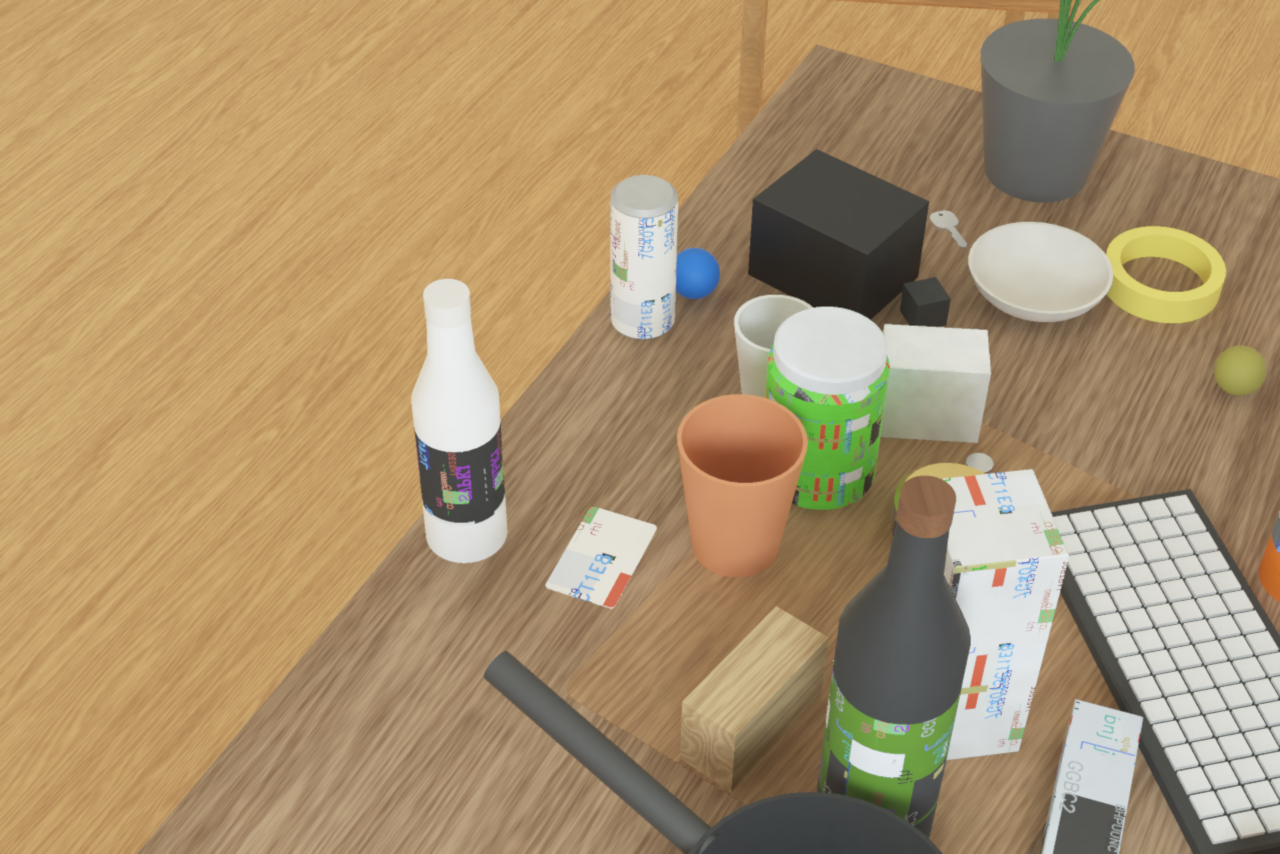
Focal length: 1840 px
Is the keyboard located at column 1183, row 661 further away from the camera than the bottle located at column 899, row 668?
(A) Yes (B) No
A
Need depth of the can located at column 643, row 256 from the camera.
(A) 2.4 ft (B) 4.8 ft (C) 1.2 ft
B
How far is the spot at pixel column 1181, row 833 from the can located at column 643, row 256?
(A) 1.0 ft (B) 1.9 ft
B
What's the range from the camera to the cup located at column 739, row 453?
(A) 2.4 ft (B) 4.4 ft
B
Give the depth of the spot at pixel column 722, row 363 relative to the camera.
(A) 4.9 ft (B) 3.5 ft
A
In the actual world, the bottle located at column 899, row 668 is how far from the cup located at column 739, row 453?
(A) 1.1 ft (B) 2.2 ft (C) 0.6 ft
A
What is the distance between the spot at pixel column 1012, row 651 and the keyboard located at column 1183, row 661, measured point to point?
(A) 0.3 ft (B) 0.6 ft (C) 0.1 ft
B
